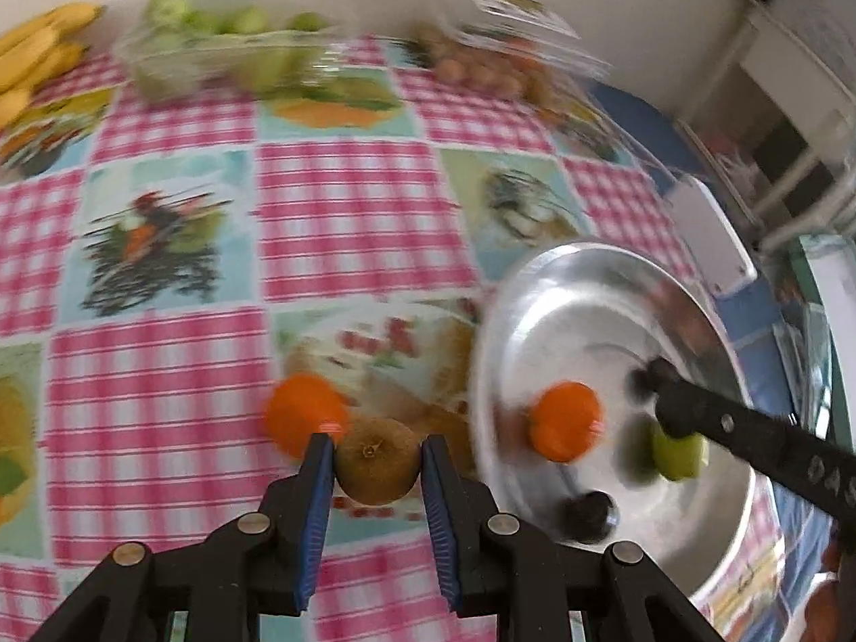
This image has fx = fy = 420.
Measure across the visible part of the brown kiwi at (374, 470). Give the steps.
Physical span ~ 2.7 cm
Opposite edges: (366, 505), (387, 416)
Span in pixels = sqrt((387 - 366)**2 + (505 - 416)**2) = 91 px
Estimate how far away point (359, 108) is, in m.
0.29
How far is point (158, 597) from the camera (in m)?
0.06
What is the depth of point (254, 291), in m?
0.21
